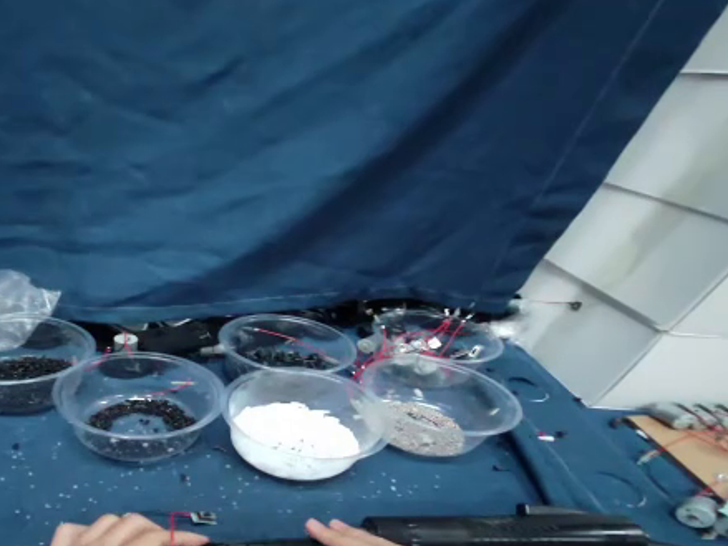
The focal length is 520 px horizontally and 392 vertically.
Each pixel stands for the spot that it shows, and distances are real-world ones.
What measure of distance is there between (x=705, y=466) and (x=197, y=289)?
0.543 m

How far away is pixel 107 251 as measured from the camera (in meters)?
0.511

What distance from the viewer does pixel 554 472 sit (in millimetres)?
495

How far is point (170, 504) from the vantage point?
0.326 meters

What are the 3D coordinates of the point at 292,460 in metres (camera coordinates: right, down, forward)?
(-0.051, 0.196, 0.393)

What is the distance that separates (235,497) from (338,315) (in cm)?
41.0

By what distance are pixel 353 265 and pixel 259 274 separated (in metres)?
0.113

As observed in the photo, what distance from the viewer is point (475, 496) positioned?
0.432 meters

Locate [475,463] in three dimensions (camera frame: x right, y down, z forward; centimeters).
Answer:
(10.3, 22.6, 47.8)

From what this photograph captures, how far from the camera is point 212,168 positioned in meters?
0.509

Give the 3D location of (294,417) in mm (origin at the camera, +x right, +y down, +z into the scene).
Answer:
(-57, 169, 454)

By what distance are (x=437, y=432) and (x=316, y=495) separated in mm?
155

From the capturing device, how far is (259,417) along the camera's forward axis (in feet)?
1.444

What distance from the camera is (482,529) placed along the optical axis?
1.170 ft

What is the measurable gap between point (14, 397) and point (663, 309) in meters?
0.622

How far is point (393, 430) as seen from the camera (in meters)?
0.483

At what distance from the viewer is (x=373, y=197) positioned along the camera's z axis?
580 millimetres
